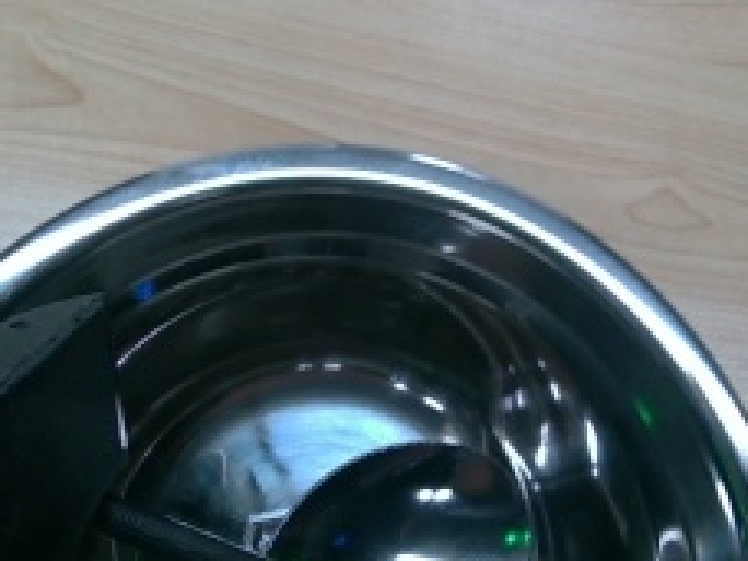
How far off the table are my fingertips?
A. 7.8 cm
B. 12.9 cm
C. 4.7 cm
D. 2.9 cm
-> C
